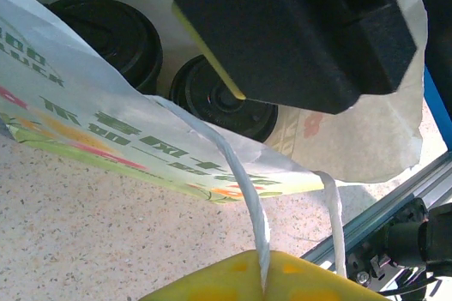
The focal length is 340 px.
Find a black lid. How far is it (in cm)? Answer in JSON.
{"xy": [197, 91], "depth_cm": 25.0}
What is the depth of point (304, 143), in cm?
26.9
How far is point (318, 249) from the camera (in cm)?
43.8
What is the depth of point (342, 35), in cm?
7.5
